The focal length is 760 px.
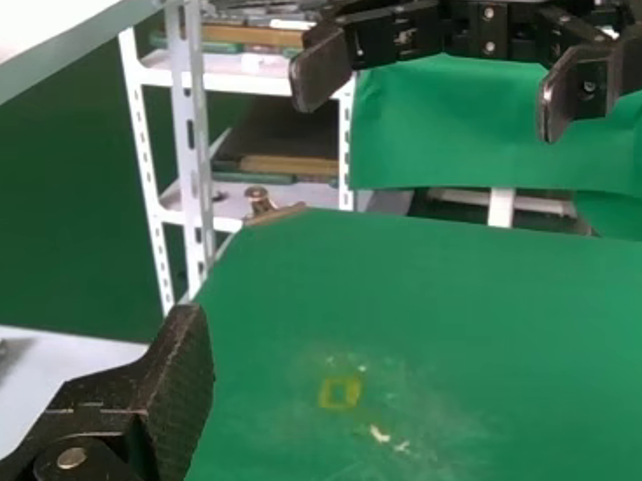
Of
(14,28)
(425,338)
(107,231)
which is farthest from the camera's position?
(107,231)

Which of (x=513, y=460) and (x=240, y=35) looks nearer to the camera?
(x=513, y=460)

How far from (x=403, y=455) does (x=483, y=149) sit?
70.4cm

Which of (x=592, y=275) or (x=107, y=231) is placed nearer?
(x=592, y=275)

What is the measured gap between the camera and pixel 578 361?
554 millimetres

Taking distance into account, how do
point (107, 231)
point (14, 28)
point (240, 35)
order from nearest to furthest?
1. point (14, 28)
2. point (240, 35)
3. point (107, 231)

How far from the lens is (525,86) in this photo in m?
1.054

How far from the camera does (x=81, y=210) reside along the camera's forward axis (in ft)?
6.602

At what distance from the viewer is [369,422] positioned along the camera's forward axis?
1.652ft

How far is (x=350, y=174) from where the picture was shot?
3.723 ft

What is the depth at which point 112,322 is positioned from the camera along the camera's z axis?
1649 millimetres

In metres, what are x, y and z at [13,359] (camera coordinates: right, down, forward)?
(-0.263, 0.104, 0.680)

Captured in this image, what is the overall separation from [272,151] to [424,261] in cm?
81.5

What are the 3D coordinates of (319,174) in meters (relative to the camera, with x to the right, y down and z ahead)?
(0.001, -0.119, 1.390)

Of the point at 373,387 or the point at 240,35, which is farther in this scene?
the point at 240,35

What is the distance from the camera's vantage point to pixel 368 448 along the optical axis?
48.4 cm

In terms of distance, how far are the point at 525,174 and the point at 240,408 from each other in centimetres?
72.8

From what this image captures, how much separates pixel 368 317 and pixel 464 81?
57.0 centimetres

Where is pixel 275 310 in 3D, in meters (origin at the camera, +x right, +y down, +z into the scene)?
(-0.034, 0.055, 0.601)

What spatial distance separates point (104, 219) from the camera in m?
1.980

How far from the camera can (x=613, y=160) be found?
1073 mm

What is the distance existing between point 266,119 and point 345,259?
92.3 cm

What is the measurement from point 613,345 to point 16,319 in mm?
1397
